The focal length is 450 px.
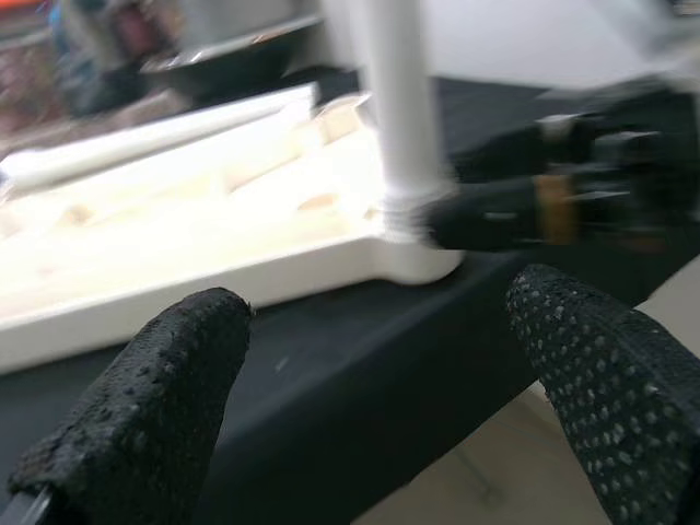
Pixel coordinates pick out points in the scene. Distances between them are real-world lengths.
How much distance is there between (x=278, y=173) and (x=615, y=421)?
433mm

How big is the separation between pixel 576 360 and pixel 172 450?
0.068 m

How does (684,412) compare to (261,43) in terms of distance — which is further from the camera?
(261,43)

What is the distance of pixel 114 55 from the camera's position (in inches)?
40.49

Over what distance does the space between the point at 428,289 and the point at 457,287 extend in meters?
0.019

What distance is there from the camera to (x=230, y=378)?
9.0 cm

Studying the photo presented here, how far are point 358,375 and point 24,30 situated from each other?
3.773 ft

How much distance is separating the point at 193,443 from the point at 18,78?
4.153ft

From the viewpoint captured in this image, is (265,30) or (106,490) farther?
(265,30)

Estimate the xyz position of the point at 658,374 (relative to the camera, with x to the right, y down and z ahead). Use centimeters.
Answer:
(4.2, 1.6, 6.1)

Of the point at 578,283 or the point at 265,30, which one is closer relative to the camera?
the point at 578,283

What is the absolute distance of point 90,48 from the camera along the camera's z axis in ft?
3.302

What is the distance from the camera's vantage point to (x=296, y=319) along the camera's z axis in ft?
0.942

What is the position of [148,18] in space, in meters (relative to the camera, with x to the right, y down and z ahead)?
(-0.478, -0.560, 1.016)

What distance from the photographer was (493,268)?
0.291m

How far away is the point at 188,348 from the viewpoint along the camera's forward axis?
2.80 inches

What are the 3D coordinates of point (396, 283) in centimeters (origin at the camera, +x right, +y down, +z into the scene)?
(2.8, 1.6, 29.7)

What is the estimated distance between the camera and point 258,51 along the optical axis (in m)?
0.880

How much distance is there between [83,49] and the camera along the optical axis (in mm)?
1003

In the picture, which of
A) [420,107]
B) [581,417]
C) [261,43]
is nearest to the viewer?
[581,417]

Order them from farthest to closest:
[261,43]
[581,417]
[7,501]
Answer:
[261,43]
[581,417]
[7,501]

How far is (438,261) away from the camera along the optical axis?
28.1 centimetres

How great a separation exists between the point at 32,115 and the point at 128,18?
13.01 inches
